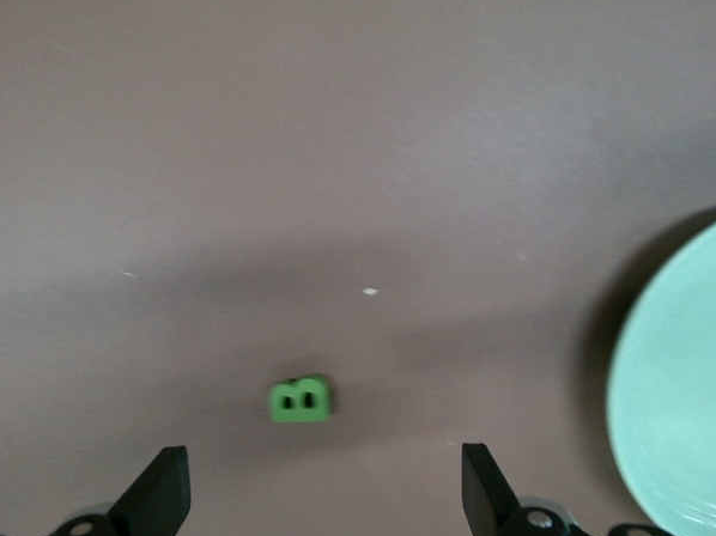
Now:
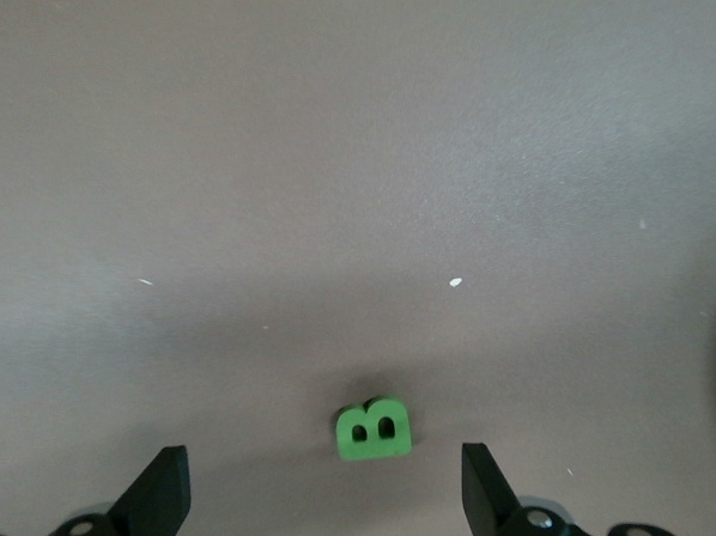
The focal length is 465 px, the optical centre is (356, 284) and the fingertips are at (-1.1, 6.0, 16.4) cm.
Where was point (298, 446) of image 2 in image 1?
[239, 408]
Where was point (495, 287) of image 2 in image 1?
[400, 298]
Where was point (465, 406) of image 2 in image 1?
[371, 386]
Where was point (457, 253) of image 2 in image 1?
[372, 269]
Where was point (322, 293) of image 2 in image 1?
[265, 293]
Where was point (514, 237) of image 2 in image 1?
[419, 260]
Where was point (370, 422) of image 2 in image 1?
[295, 394]
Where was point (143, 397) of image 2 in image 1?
[122, 364]
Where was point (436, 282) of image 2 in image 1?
[354, 291]
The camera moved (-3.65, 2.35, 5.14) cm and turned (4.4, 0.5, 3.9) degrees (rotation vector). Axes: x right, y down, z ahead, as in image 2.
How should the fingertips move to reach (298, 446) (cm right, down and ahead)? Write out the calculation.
Same point in image 1: (239, 408)
Lens distortion: small
Without the rotation = (239, 408) rotated by (-4.4, -0.5, -3.9) degrees = (242, 456)
Parallax in x = 242 − 298 = -56 px
Pixels from centre = 242 − 356 = -114 px
Depth = (focal length × move right − pixels from centre × move ahead) / parallax = (465 × (-3.65) − (-114) × 5.14) / (-56) = (-1697.25 − (-585.96)) / (-56) = -1111.29 / (-56) = 19.8 cm
Right of the camera = (x − centre x) × depth / focal length = (298 − 356) × 19.8 / 465 = -2.5 cm
Down from the camera = (y − centre y) × depth / focal length = (446 − 284) × 19.8 / 465 = 6.9 cm
From the fingertips = (right, down, depth) − fingertips = (-2.5, 6.9, 19.8) − (-1.1, 6.0, 16.4) = (-1.4, 0.9, 3.4) cm
Between the fingers? no
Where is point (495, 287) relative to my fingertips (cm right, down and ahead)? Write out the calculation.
Same point in image 1: (400, 298)
Lens distortion: small
Without the rotation = (400, 298) rotated by (-4.4, -0.5, -3.9) degrees = (398, 331)
Parallax in x = 398 − 495 = -97 px
Pixels from centre = 398 − 356 = 42 px
Depth = (focal length × move right − pixels from centre × move ahead) / parallax = (465 × (-3.65) − 42 × 5.14) / (-97) = (-1697.25 − 215.88) / (-97) = -1913.13 / (-97) = 19.7 cm
Right of the camera = (x − centre x) × depth / focal length = (495 − 356) × 19.7 / 465 = 5.9 cm
Down from the camera = (y − centre y) × depth / focal length = (287 − 284) × 19.7 / 465 = 0.1 cm
From the fingertips = (right, down, depth) − fingertips = (5.9, 0.1, 19.7) − (-1.1, 6.0, 16.4) = (7.0, -5.9, 3.3) cm
Between the fingers? no
